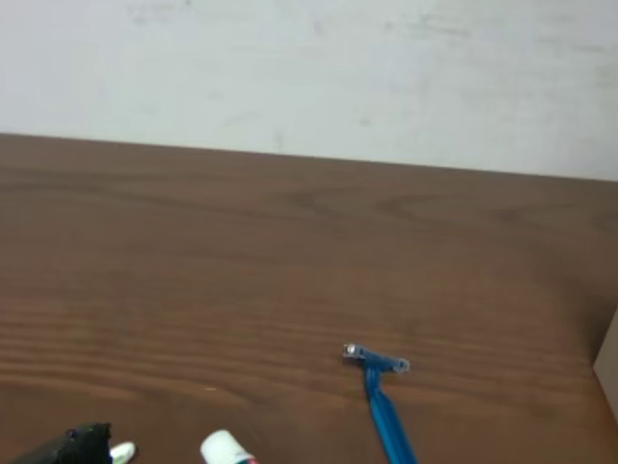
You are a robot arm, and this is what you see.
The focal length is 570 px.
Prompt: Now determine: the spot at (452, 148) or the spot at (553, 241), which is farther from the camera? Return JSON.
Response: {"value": "spot at (452, 148)"}

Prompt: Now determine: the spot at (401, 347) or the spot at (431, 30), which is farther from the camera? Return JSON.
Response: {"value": "spot at (431, 30)"}

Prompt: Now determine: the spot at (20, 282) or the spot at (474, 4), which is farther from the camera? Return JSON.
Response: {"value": "spot at (474, 4)"}

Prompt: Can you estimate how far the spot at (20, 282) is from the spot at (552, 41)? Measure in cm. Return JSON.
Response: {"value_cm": 50.5}

